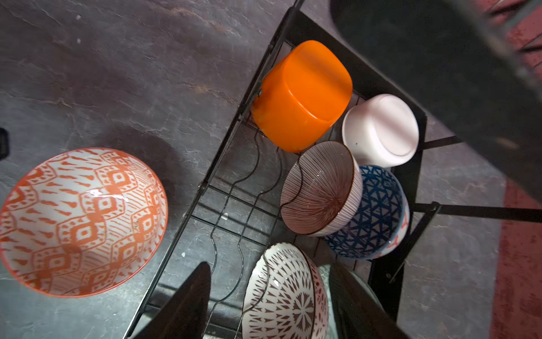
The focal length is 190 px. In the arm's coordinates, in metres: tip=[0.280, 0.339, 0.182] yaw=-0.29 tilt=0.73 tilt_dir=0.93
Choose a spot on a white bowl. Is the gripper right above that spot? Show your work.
White bowl: pixel (381, 133)
Where the gripper would land: (233, 236)
Error right in the picture ≈ 0.191 m
Error up in the picture ≈ 0.128 m
Picture right, in the arm's axes = (cos(yaw), sin(yaw)) = (cos(-0.29), sin(-0.29)) = (0.958, -0.286)
Picture up, in the arm's axes = (-sin(yaw), cos(yaw)) = (0.286, 0.958)
Move = error right × picture right + error up × picture up = 0.191 × (0.958, -0.286) + 0.128 × (0.286, 0.958) = (0.220, 0.068) m
Target = tip + move = (0.280, 0.339) + (0.220, 0.068) = (0.500, 0.407) m
Distance to move = √(0.220² + 0.068²) = 0.230 m
Lined up (within 0.02 m)? 0.230 ≥ 0.02, so no
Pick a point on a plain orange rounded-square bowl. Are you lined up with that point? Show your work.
Plain orange rounded-square bowl: pixel (300, 104)
Where the gripper would land: (233, 236)
Error right in the picture ≈ 0.053 m
Error up in the picture ≈ 0.131 m
Picture right, in the arm's axes = (cos(yaw), sin(yaw)) = (cos(-0.29), sin(-0.29)) = (0.958, -0.286)
Picture up, in the arm's axes = (-sin(yaw), cos(yaw)) = (0.286, 0.958)
Move = error right × picture right + error up × picture up = 0.053 × (0.958, -0.286) + 0.131 × (0.286, 0.958) = (0.088, 0.110) m
Target = tip + move = (0.280, 0.339) + (0.088, 0.110) = (0.368, 0.449) m
Distance to move = √(0.088² + 0.110²) = 0.141 m
Lined up (within 0.02 m)? 0.141 ≥ 0.02, so no
